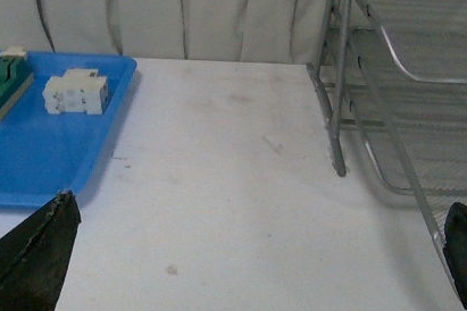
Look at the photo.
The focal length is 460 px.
To blur out the green component at (7, 73) for privacy, which half of the image should I blur, left or right? left
A person facing toward the camera: which side of the green component at (7, 73) is the white blocky component at (81, 90) on for them, left or right? left
